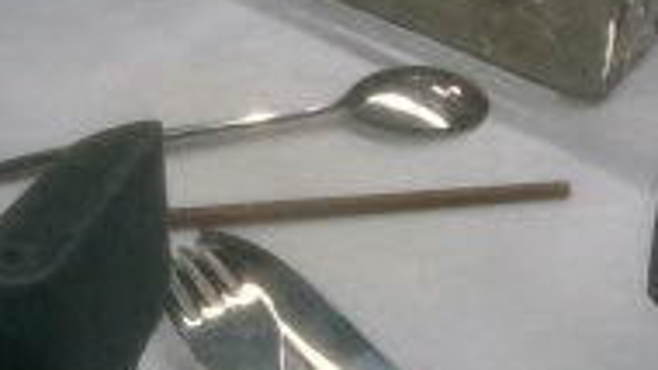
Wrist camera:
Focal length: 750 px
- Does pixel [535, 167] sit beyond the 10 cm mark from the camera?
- yes
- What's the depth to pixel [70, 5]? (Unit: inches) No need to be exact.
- The camera is 14 in from pixel [70, 5].
